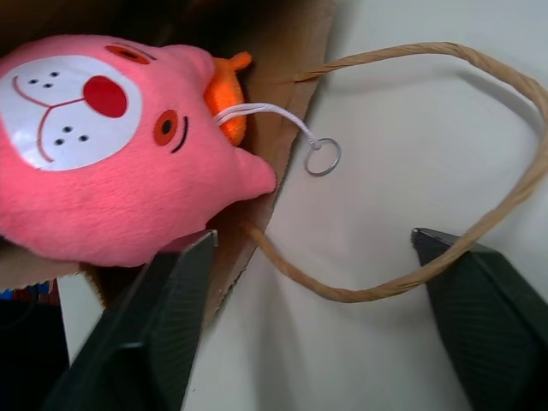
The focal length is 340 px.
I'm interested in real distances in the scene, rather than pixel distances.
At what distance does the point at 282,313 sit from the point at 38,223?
0.299 feet

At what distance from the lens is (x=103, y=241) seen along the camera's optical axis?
0.099 meters

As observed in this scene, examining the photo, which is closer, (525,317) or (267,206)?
(525,317)

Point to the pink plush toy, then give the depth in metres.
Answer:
(119, 145), 0.102 metres

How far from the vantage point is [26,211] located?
0.298 ft

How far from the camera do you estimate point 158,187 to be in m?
0.105

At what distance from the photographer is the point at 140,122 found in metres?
0.107

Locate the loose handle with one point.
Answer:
(533, 174)

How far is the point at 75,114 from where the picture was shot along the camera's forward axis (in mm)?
98

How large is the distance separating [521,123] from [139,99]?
11.4 centimetres

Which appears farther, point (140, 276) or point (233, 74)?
point (233, 74)

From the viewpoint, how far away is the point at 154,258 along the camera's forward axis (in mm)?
75

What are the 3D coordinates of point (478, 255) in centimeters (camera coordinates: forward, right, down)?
(7.2, 4.4, 1.1)

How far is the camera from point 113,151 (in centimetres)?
10.1

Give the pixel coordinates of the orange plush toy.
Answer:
[225, 99]

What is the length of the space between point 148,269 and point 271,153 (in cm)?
10.1

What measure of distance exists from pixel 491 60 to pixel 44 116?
13.0 centimetres

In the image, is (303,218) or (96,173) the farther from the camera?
(303,218)

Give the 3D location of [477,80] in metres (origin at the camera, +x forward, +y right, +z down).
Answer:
(0.109, 0.067, -0.040)

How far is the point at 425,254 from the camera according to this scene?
3.49 inches
